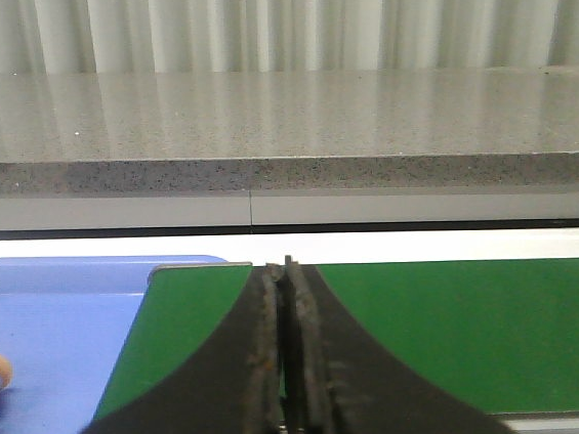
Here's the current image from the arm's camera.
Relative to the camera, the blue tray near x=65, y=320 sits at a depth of 43.9 cm.
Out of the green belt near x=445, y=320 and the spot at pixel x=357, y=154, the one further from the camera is the spot at pixel x=357, y=154.
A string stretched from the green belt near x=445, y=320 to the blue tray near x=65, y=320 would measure 31.3 cm.
